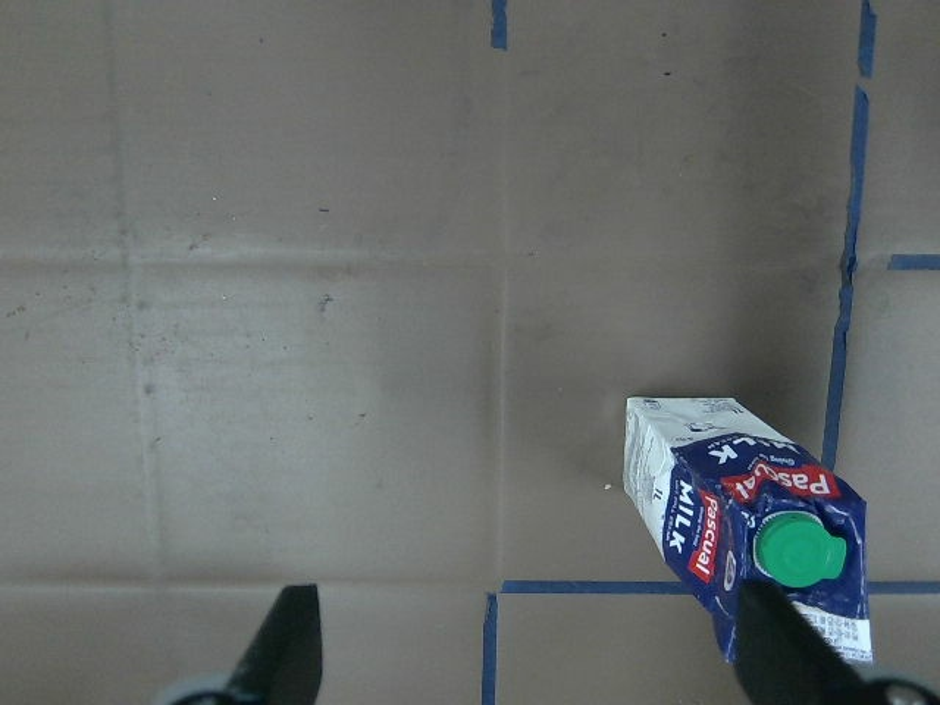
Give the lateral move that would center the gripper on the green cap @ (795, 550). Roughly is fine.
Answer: right: 12 cm
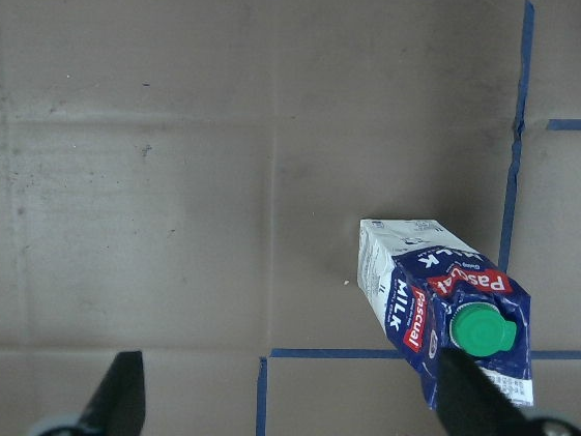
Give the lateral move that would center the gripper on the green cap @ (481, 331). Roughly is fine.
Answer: right: 12 cm
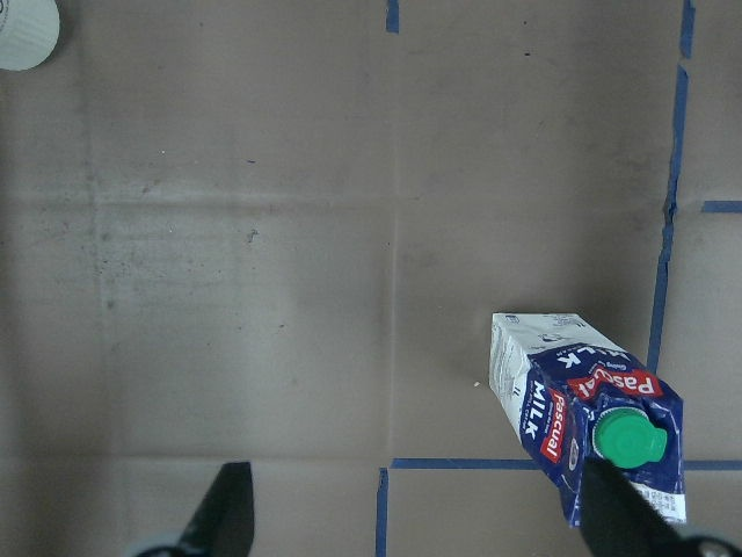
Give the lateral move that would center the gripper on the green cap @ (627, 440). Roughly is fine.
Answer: right: 12 cm
